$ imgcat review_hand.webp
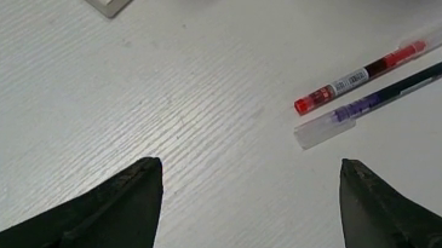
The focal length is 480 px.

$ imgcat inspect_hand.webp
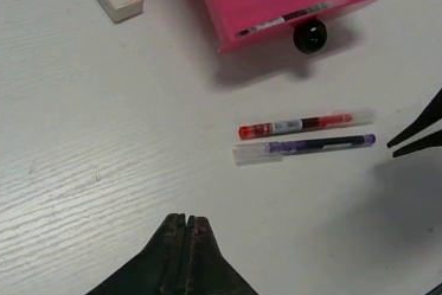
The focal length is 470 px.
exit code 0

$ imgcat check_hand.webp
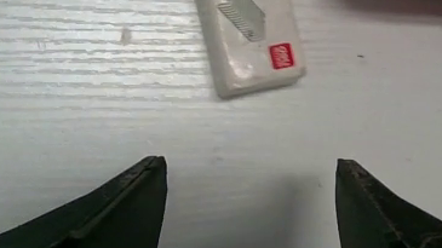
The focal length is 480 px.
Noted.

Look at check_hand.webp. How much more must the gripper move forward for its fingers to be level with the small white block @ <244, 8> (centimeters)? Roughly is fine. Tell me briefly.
5cm ahead.
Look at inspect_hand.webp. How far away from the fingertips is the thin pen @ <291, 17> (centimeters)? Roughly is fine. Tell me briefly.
Close to 29cm.
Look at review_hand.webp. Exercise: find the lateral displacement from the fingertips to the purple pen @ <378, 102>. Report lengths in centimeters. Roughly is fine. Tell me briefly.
8cm right, roughly.
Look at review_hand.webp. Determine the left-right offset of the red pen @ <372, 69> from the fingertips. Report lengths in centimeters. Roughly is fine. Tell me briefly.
Best guess: 8cm right.
